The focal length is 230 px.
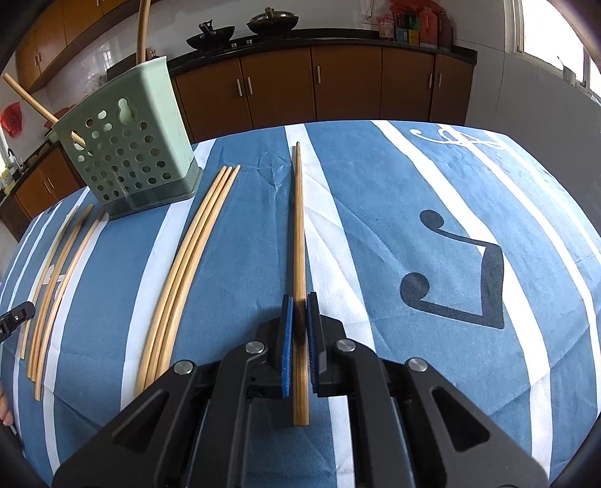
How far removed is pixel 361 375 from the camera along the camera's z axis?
0.207ft

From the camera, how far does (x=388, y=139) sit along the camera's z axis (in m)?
0.26

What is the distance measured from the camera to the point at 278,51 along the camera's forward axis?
2.865 ft

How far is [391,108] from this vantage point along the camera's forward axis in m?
1.17

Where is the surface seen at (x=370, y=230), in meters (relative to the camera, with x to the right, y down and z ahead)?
(0.050, -0.010, 0.159)

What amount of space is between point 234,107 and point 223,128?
0.488ft

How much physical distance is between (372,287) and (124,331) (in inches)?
6.67

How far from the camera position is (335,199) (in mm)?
184

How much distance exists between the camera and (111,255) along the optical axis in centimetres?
16.8

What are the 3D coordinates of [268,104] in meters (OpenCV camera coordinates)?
(-0.177, -0.766, 1.103)

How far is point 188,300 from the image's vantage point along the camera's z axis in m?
0.13

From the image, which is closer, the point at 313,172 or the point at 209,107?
the point at 313,172

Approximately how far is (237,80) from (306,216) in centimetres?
120.0

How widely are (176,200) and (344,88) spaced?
1.25 meters

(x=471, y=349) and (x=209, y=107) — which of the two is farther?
(x=209, y=107)

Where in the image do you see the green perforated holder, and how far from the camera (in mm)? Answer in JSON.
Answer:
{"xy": [131, 149], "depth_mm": 153}

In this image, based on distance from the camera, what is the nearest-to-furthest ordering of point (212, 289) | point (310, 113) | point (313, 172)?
1. point (212, 289)
2. point (313, 172)
3. point (310, 113)

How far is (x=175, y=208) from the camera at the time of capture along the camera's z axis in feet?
0.65
